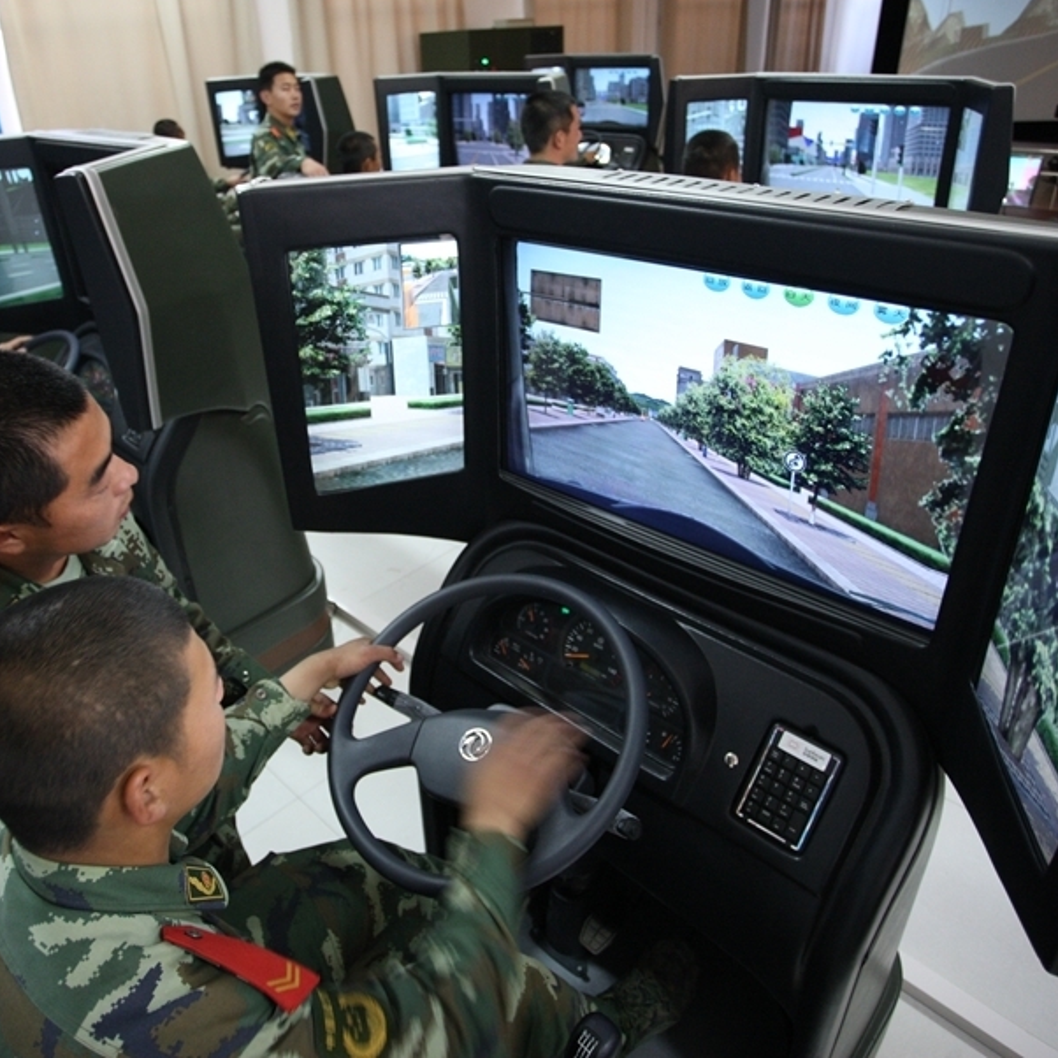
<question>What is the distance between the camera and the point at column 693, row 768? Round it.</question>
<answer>Roughly 1.3 m.</answer>
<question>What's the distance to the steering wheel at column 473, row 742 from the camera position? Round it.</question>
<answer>Roughly 1.3 m.</answer>
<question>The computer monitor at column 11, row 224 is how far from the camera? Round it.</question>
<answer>Roughly 2.8 m.</answer>
